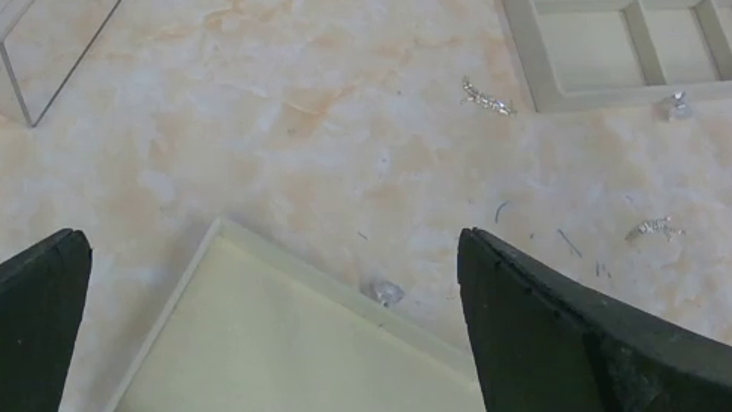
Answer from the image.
forward fingertip travel left to the flat beige tray at pixel (x=299, y=388): 2.4 inches
forward reach from the gripper tips to the beige compartmented tray at pixel (x=583, y=45): 12.5 inches
the beige compartmented tray at pixel (x=583, y=45) left or right of hand: right
